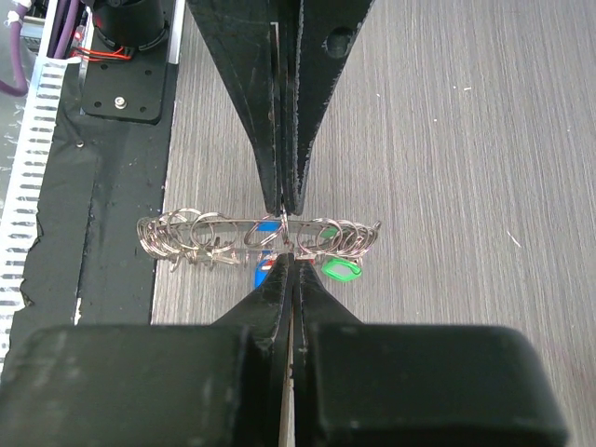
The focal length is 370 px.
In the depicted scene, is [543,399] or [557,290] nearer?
[543,399]

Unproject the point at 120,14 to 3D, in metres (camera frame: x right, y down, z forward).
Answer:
(-0.151, -0.176, 0.304)

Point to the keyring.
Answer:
[205,232]

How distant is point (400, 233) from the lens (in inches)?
14.75

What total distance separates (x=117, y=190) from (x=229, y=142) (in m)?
0.113

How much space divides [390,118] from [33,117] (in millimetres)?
353

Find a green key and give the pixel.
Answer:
(342, 269)

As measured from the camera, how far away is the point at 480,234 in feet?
1.290

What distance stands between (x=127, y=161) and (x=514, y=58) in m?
0.477

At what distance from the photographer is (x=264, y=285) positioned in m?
0.110

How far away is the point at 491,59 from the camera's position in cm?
45.2

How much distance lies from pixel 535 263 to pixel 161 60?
449mm

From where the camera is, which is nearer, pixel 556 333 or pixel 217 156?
pixel 217 156

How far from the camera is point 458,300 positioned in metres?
0.371

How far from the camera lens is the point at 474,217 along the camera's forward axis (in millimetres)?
396

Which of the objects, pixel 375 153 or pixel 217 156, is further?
pixel 375 153

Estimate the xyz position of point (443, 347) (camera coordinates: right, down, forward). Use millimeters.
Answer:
(13, 11, 33)

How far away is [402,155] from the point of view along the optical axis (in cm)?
39.6

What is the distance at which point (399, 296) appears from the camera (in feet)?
1.178
